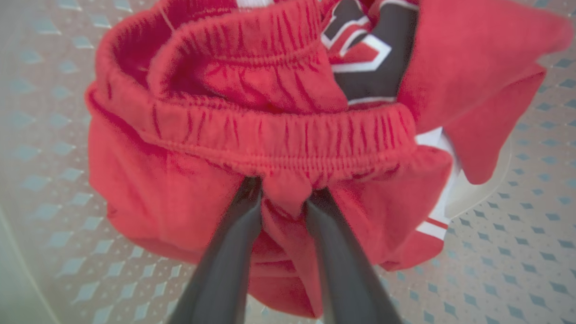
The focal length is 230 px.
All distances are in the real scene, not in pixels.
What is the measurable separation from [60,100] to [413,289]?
0.710 ft

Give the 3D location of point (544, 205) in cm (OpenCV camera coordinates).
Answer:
(16.1, 2.7, 13.5)

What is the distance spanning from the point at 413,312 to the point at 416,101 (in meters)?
0.128

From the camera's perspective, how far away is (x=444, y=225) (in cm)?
16.3

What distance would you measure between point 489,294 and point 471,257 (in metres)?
0.026

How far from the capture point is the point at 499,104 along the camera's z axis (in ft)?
0.411

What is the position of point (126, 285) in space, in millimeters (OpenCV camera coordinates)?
(-79, 61, 112)

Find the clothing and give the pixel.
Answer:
(271, 131)

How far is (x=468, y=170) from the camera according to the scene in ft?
0.498

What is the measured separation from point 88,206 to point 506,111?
0.230 m

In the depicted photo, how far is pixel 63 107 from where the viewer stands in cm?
9.7

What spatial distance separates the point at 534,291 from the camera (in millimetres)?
109

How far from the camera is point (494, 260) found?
0.134m

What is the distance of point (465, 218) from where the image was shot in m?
0.164

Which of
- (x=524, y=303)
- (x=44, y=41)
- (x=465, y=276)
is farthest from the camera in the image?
(x=465, y=276)

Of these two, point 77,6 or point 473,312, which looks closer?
point 77,6

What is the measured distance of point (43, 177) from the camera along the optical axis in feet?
0.298

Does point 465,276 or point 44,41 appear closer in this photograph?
point 44,41
